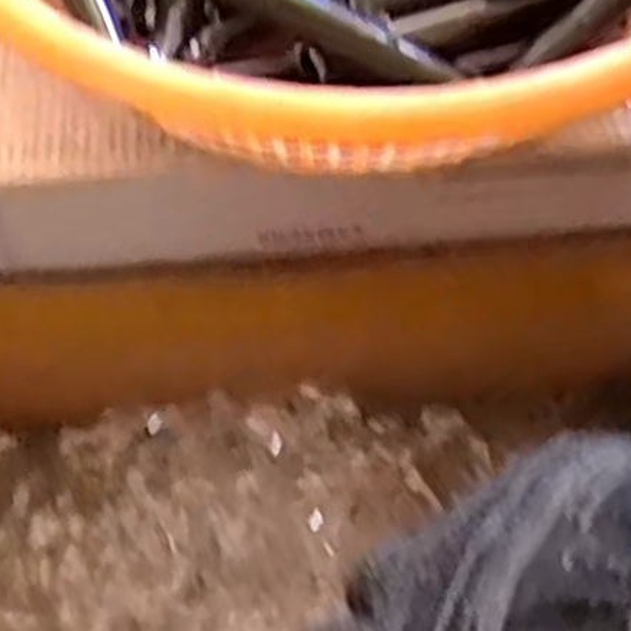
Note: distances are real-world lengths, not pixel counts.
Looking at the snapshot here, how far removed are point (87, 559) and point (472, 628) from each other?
0.47 m

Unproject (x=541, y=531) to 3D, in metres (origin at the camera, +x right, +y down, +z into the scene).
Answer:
(0.049, 0.047, 0.257)

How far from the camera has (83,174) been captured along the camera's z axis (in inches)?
19.90

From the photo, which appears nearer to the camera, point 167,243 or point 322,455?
point 167,243

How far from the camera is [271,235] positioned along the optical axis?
56.1cm

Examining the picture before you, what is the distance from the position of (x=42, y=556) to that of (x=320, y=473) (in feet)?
0.58

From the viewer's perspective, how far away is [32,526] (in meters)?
0.68

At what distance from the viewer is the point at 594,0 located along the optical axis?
0.50 meters

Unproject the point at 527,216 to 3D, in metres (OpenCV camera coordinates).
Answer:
(0.108, -0.052, 0.574)

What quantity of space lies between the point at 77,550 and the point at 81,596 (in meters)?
0.03

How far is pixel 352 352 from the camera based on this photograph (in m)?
0.72

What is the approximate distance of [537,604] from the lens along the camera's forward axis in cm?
24.4

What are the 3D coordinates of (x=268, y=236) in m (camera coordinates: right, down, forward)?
(-0.024, -0.040, 0.561)

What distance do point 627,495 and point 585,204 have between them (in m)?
0.33

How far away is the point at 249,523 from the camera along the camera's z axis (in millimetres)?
649

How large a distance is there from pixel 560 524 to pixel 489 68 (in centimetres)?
30.5

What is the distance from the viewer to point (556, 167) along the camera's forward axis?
541 millimetres

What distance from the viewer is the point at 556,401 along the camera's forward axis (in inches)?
31.77

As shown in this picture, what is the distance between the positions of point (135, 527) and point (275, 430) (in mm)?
105

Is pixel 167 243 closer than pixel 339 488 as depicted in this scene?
Yes
